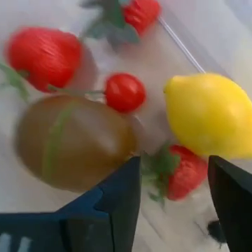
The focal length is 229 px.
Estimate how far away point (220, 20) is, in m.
0.158
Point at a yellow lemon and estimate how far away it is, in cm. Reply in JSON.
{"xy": [212, 115], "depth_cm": 11.0}
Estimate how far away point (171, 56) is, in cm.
15.9
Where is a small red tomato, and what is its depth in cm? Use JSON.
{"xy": [125, 92], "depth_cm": 13.1}
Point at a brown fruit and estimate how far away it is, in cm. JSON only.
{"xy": [73, 142], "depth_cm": 11.1}
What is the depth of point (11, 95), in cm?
16.2
